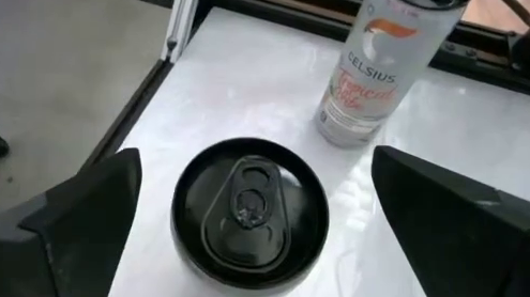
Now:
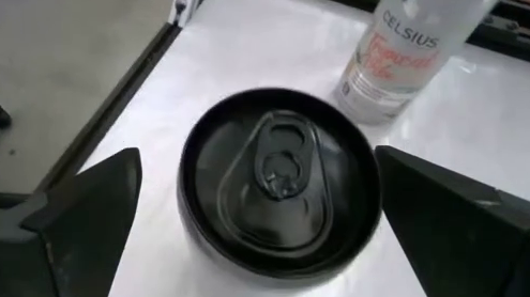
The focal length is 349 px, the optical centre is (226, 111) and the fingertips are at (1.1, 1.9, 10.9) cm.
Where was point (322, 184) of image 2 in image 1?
[283, 215]
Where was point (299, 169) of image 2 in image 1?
[264, 203]
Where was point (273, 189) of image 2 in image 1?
[244, 220]
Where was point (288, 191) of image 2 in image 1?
[256, 221]
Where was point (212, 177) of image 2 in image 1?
[197, 214]
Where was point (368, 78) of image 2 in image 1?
[341, 108]
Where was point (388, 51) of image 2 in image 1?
[355, 85]
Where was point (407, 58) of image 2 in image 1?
[371, 91]
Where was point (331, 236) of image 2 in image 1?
[289, 256]
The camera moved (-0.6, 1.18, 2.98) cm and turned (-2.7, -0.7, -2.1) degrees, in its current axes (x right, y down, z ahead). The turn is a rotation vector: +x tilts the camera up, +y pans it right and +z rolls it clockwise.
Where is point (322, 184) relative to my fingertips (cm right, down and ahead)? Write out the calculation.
In image 1: (283, 215)
Lens distortion: small
With the camera's turn undone = (283, 215) rotated by (2.7, 0.7, 2.1) degrees = (283, 200)
Parallax in x = 283 − 322 = -39 px
Pixels from centre = 283 − 226 = 57 px
Depth = (focal length × move right − pixels from centre × move ahead) / parallax = (349 × (-0.6) − 57 × 2.98) / (-39) = (-209.4 − 169.86) / (-39) = -379.26 / (-39) = 9.7 cm
Right of the camera = (x − centre x) × depth / focal length = (322 − 226) × 9.7 / 349 = 2.7 cm
Down from the camera = (y − centre y) × depth / focal length = (184 − 111) × 9.7 / 349 = 2.0 cm
Offset = (right, down, depth) − fingertips = (2.7, 2.0, 9.7) − (1.1, 1.9, 10.9) = (1.6, 0.1, -1.2) cm
Would the fingertips close on that exact spot? yes
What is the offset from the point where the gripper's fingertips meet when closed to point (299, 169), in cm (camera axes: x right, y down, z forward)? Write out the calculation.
In image 1: (264, 203)
Lens distortion: small
With the camera's turn undone = (264, 203) rotated by (2.7, 0.7, 2.1) degrees = (265, 187)
Parallax in x = 265 − 299 = -34 px
Pixels from centre = 265 − 226 = 39 px
Depth = (focal length × move right − pixels from centre × move ahead) / parallax = (349 × (-0.6) − 39 × 2.98) / (-34) = (-209.4 − 116.22) / (-34) = -325.62 / (-34) = 9.6 cm
Right of the camera = (x − centre x) × depth / focal length = (299 − 226) × 9.6 / 349 = 2.0 cm
Down from the camera = (y − centre y) × depth / focal length = (169 − 111) × 9.6 / 349 = 1.6 cm
Offset = (right, down, depth) − fingertips = (2.0, 1.6, 9.6) − (1.1, 1.9, 10.9) = (0.9, -0.3, -1.3) cm
Would the fingertips close on that exact spot? yes
